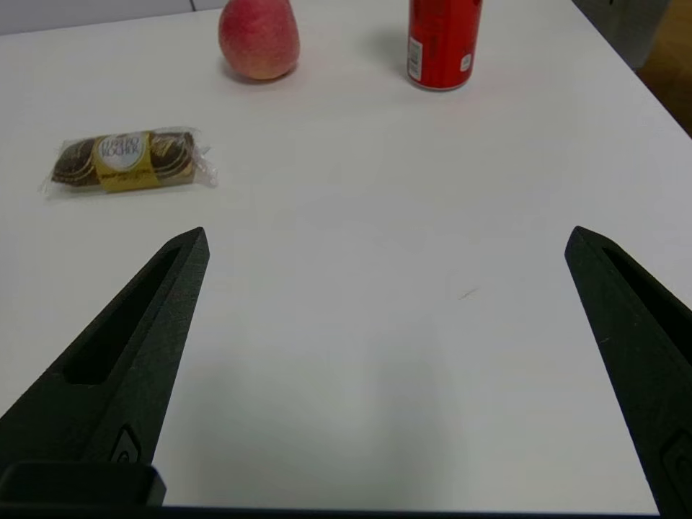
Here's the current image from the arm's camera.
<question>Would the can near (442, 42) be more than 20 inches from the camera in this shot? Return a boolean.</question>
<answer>false</answer>
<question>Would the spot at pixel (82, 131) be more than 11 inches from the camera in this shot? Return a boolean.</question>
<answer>true</answer>
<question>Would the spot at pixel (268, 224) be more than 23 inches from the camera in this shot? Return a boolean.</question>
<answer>false</answer>
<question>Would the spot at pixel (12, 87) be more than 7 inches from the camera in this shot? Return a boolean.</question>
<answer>true</answer>
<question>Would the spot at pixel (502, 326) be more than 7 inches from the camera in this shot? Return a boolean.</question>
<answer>true</answer>
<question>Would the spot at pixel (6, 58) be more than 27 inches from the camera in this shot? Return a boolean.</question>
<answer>false</answer>
